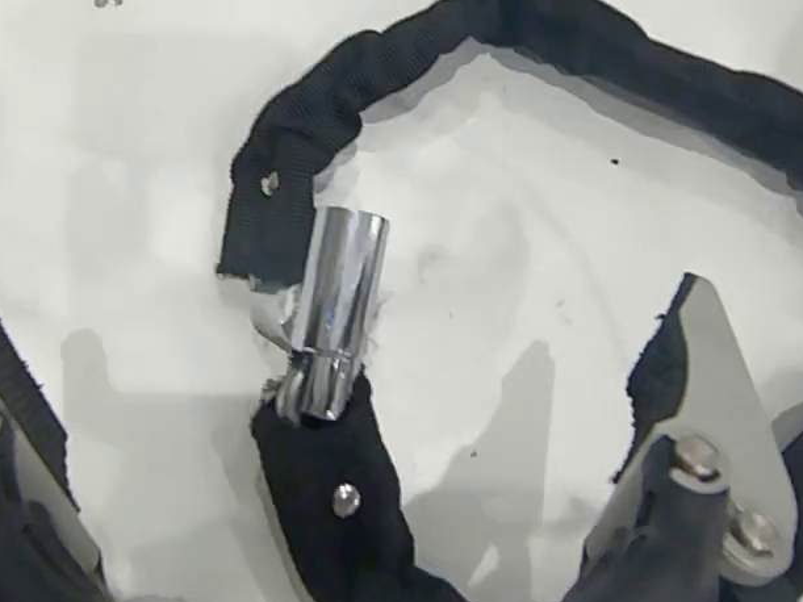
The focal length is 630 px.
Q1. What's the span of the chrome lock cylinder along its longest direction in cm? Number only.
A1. 4.9

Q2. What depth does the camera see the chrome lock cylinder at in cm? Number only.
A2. 14.6

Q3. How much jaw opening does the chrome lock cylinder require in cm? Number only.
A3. 1.9

